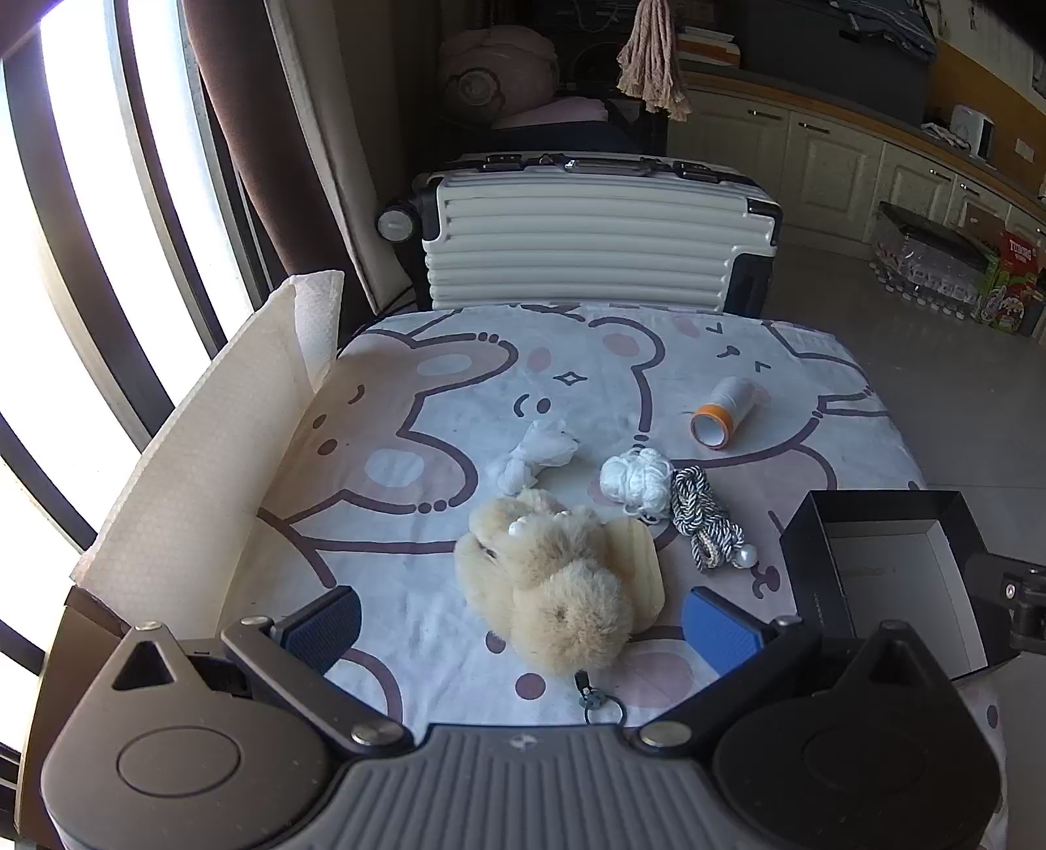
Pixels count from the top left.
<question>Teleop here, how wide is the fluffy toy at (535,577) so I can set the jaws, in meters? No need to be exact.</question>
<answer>0.10 m</answer>
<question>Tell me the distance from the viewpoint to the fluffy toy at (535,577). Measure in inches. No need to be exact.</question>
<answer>About 12 in.</answer>
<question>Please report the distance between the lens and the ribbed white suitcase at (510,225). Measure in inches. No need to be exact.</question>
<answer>Estimated at 22 in.</answer>
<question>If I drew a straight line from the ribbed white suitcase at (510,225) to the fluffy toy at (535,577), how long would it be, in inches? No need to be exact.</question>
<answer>Somewhere around 18 in.</answer>
